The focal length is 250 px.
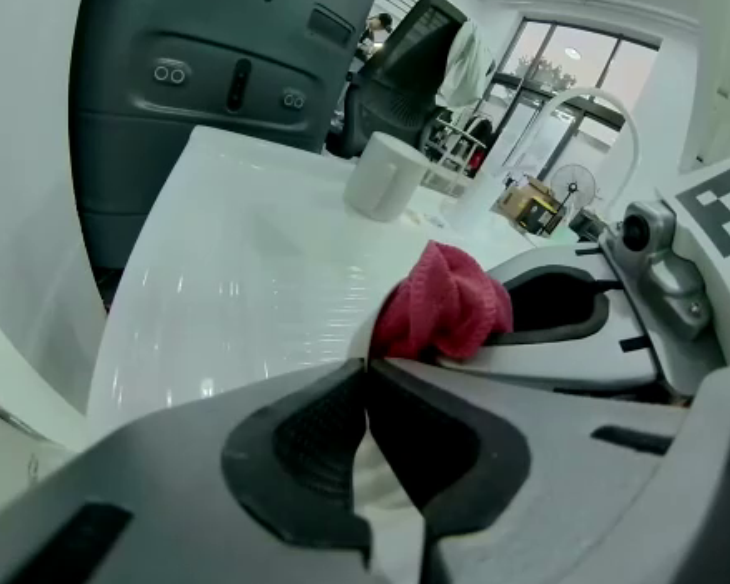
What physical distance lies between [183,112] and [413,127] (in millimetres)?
909

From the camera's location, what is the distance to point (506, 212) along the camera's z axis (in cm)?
349.1

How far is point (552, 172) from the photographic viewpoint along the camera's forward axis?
11.881ft

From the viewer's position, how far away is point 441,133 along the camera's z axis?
3.181 metres

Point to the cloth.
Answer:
(444, 301)

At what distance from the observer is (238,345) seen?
0.133m

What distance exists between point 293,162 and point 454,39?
75.9 cm

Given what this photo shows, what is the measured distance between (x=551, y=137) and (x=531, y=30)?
2850 millimetres

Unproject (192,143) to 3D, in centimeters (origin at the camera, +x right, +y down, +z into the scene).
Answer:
(-19.2, -15.4, 21.0)

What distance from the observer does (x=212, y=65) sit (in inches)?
10.08

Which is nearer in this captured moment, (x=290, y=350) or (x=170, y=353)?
(x=170, y=353)

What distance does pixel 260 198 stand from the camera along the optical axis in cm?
22.6

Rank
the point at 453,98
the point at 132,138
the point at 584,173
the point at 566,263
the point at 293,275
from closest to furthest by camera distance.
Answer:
1. the point at 566,263
2. the point at 293,275
3. the point at 132,138
4. the point at 453,98
5. the point at 584,173

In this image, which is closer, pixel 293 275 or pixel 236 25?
pixel 293 275

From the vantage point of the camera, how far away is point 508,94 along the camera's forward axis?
3.923m

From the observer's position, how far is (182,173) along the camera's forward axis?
6.94 inches

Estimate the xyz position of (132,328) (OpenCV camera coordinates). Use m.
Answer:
(-0.106, 0.022, 0.093)

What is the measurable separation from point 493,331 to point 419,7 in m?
0.867
